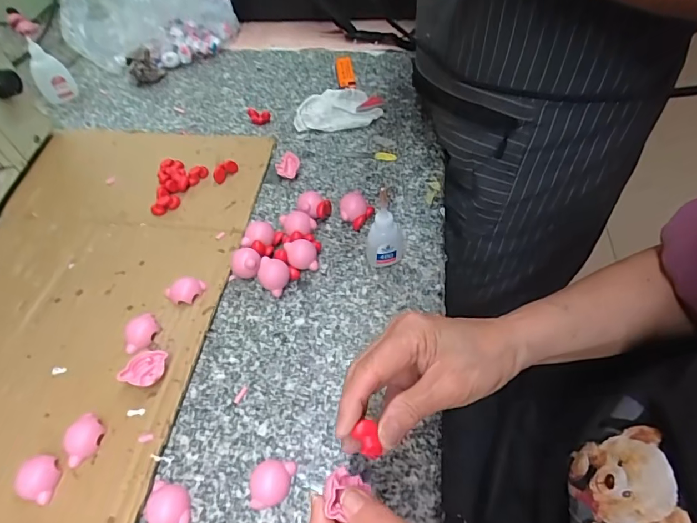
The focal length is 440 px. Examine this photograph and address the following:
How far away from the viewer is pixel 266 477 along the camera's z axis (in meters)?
0.32

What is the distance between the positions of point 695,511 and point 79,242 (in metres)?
0.55

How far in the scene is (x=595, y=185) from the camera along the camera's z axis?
1.545 feet

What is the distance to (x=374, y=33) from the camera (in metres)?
0.72

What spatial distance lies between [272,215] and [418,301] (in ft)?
0.62

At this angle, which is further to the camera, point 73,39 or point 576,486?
point 73,39

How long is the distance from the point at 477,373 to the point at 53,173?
0.55 metres

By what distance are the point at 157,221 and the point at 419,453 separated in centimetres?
35.6

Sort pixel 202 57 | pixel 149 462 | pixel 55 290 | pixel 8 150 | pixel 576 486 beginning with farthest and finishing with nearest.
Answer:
pixel 202 57, pixel 8 150, pixel 55 290, pixel 149 462, pixel 576 486

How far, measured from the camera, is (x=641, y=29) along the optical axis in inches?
13.69

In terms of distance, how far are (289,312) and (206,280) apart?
9.1cm

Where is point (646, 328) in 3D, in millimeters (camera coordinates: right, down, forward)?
(218, 49, 324)

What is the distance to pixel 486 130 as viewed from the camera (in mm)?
453

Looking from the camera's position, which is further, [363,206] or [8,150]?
[8,150]

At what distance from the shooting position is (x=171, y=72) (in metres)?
0.70

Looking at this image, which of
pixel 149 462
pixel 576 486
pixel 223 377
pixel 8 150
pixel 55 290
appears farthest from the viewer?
pixel 8 150

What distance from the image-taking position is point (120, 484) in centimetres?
32.7

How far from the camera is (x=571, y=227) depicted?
20.33 inches

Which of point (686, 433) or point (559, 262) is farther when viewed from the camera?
point (559, 262)

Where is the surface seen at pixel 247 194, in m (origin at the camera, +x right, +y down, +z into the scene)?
(-0.114, -0.077, 0.505)

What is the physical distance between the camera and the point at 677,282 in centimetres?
31.6

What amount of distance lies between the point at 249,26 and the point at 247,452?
72.9 cm

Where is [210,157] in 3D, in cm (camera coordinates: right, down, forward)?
(-17.2, -12.9, 55.2)
